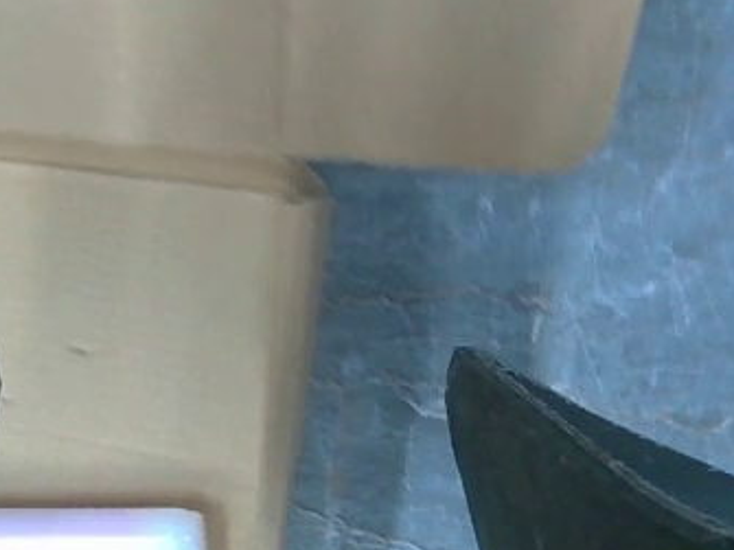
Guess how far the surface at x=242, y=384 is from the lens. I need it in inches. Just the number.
9.4
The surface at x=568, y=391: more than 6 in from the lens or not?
Yes
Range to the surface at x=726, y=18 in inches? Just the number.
8.8
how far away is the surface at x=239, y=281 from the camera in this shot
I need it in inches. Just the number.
9.3
